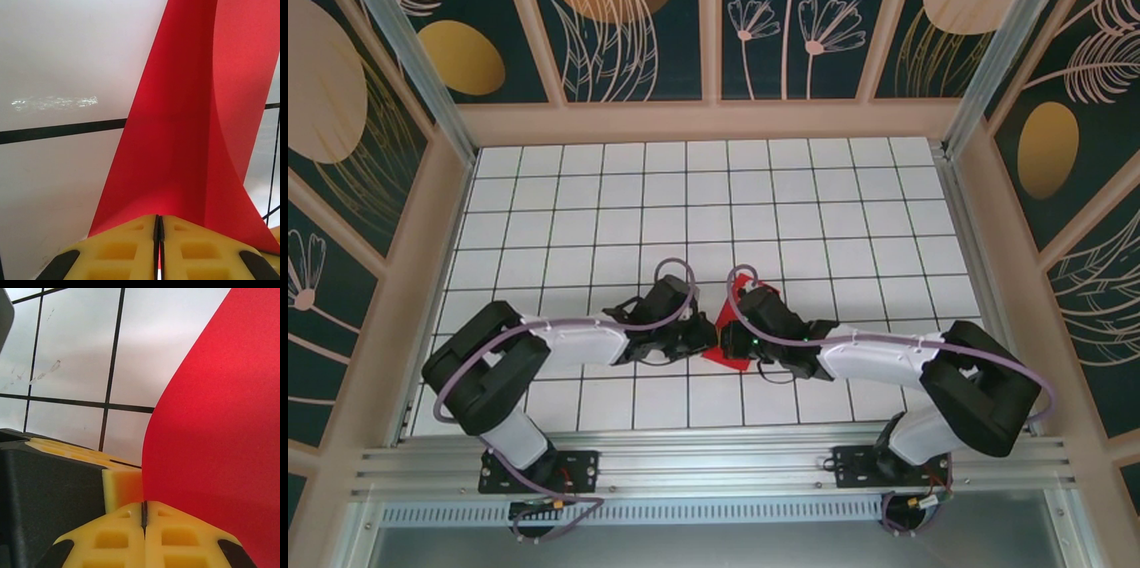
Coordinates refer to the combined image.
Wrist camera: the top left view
The nearer to the camera, of point (112, 63) and point (268, 118), is point (112, 63).
The camera's distance to the paper at (192, 116) comes out to 117 mm.
Seen from the camera, point (167, 176) lies at a depth of 114 mm.
Depth comparison of point (273, 42) and point (120, 75): the farther is point (273, 42).
The camera sees point (248, 250) at a depth of 62 mm.
The distance from the camera to point (23, 38) is 73 mm.
